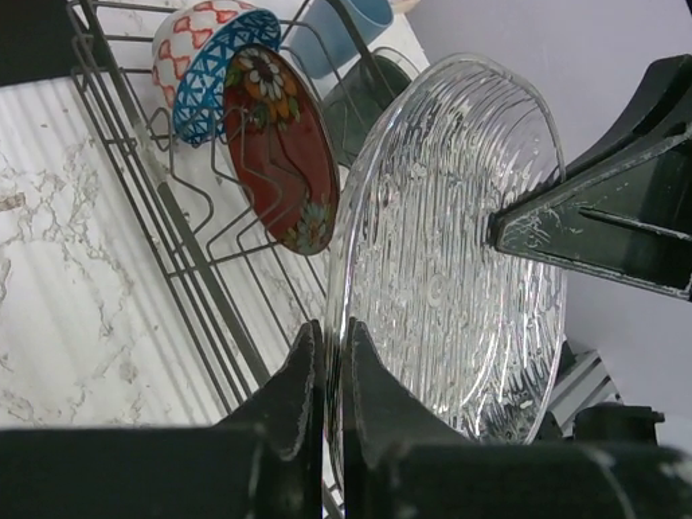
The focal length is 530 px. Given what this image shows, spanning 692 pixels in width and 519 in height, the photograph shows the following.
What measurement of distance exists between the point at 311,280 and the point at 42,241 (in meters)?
0.221

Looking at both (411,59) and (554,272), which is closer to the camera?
(554,272)

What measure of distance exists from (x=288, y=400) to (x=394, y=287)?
0.086 metres

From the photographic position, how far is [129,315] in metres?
0.363

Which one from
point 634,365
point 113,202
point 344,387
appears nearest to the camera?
point 344,387

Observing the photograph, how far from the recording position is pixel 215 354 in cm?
39.3

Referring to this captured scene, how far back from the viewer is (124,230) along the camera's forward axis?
385 millimetres

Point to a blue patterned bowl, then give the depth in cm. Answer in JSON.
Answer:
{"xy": [207, 58], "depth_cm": 35.4}

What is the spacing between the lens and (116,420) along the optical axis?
330 millimetres

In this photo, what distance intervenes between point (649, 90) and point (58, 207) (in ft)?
1.175

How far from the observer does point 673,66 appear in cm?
22.8

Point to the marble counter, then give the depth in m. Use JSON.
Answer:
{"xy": [27, 254], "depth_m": 0.335}

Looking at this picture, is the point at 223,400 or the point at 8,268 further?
the point at 223,400

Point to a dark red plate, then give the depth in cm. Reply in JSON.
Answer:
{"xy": [288, 147], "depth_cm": 39.6}

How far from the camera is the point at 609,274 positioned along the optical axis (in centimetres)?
21.3

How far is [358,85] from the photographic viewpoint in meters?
0.513

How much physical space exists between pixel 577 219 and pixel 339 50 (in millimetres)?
422

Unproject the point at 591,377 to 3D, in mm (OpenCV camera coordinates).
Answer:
(354, 169, 753)

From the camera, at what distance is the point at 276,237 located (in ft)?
1.434

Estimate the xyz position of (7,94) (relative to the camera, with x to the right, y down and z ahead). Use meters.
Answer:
(-0.239, -0.116, 0.369)

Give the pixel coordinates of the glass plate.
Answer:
(456, 254)
